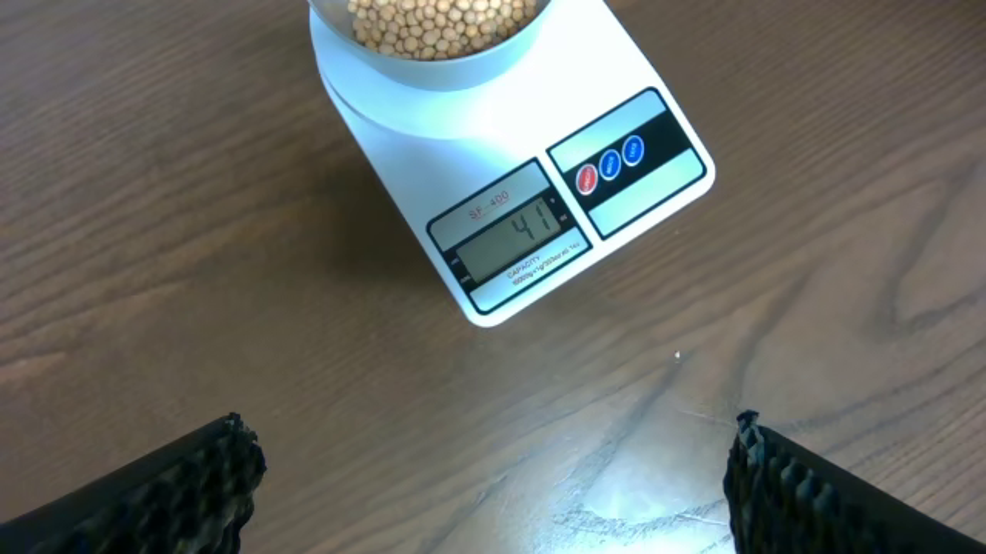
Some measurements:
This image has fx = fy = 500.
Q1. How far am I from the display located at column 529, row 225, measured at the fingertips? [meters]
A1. Close to 0.172m.

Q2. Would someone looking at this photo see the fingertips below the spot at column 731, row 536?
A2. No.

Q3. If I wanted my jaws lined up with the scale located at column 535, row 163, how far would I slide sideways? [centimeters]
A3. Roughly 2.0cm to the right.

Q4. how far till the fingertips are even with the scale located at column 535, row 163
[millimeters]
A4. That'd be 185mm.

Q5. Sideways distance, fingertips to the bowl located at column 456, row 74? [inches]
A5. For the bowl located at column 456, row 74: 0.7in to the left.

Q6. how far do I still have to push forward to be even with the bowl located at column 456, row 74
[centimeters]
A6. Estimated 16.2cm.

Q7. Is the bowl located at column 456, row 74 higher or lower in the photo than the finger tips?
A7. The bowl located at column 456, row 74 is higher in the photo.

